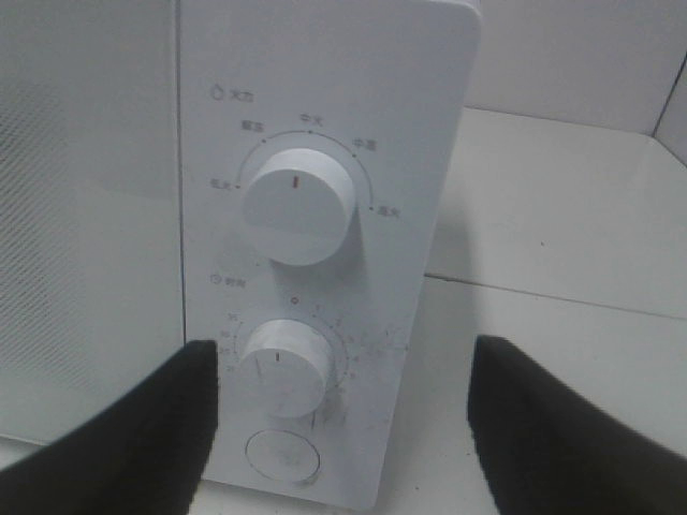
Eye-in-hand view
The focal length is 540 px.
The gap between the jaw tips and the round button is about 15.5 cm.
